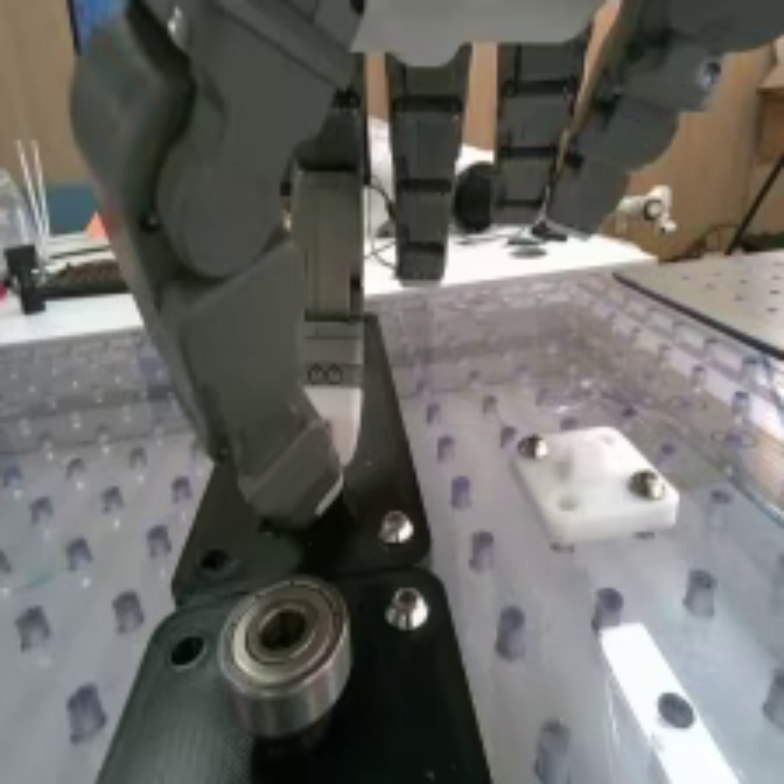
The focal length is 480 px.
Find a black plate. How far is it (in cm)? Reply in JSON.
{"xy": [393, 684], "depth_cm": 9.4}
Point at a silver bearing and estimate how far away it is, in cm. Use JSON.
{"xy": [285, 656], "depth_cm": 8.3}
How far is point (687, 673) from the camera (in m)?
0.101
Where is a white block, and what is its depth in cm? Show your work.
Location: (596, 484)
Edge pixels: (530, 493), (658, 474)
Span in the image = √((658 − 530)² + (493 − 474)²) = 129 px
True span ≈ 3.7 cm
Depth = focal length × true span / span in the image = 480 × 3.7 / 129 = 13.8 cm
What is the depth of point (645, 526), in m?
0.135
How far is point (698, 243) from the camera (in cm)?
272.7
